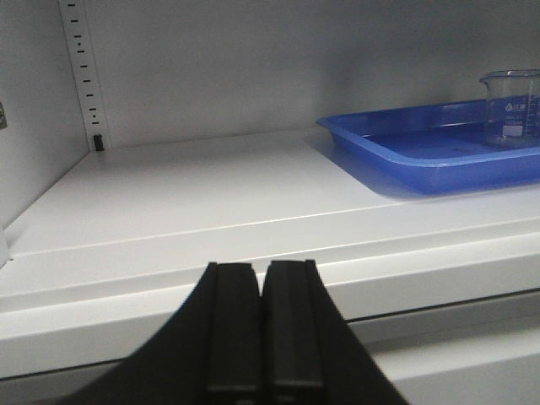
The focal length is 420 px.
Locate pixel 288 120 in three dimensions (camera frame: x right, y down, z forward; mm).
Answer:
(45, -100, 647)

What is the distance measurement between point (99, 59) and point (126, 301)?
451mm

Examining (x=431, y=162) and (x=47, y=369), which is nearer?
(x=47, y=369)

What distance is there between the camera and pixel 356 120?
0.534m

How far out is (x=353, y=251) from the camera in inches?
9.88

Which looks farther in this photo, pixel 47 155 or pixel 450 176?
pixel 47 155

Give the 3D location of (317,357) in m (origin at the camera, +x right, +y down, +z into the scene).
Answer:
(0.010, 0.031, 0.076)

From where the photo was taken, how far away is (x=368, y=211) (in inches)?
11.91

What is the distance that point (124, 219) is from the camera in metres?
0.329

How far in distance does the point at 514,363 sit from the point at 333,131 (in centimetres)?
26.4

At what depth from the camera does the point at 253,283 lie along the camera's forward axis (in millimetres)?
102

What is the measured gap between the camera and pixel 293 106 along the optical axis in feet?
2.109

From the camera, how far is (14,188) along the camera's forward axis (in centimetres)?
35.8

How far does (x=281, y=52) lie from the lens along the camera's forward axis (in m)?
0.619

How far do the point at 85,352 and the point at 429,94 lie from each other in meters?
0.627

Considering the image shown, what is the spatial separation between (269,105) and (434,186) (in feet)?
1.188

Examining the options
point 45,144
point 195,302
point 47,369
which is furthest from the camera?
point 45,144

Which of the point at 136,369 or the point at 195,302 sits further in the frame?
the point at 195,302

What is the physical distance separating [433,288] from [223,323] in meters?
0.186

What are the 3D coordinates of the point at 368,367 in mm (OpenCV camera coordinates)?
(19, 32, 73)

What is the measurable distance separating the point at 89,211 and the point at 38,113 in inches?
5.94

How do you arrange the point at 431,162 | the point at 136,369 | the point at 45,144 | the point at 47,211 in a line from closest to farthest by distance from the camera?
the point at 136,369 < the point at 431,162 < the point at 47,211 < the point at 45,144

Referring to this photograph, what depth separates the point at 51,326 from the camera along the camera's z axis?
8.34 inches
